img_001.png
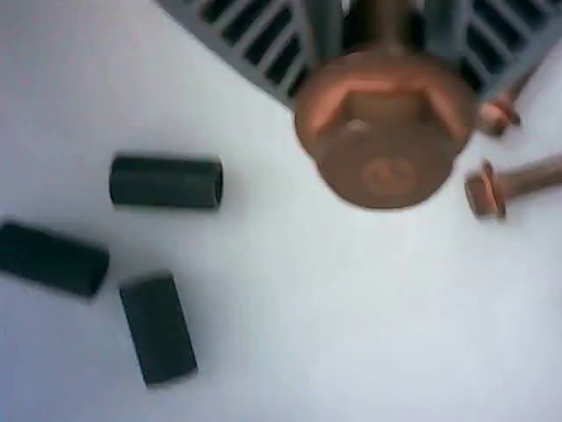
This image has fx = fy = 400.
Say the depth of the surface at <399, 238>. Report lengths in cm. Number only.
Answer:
32.1
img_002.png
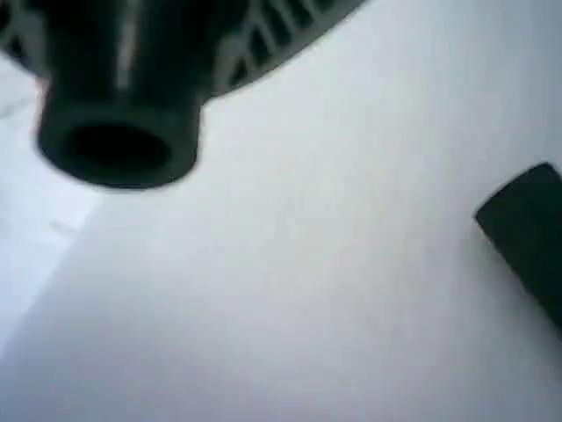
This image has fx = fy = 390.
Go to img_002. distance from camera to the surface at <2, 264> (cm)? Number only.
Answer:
20.1
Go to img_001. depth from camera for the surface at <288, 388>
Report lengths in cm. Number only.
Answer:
30.5
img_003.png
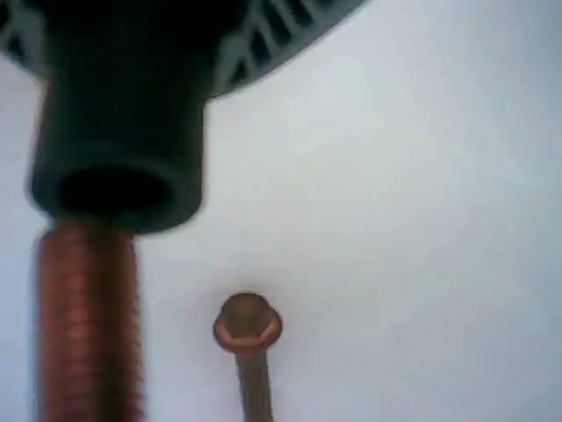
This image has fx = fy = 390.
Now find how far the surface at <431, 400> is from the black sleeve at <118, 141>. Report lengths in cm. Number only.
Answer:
18.8
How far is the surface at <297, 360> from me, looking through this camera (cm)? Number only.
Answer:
18.9
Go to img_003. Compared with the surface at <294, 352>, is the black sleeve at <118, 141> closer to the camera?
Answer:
yep
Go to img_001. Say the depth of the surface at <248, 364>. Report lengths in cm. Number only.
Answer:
30.8
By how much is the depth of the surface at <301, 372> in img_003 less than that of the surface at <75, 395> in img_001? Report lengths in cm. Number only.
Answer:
11.7
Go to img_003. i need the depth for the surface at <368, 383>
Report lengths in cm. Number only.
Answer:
18.8
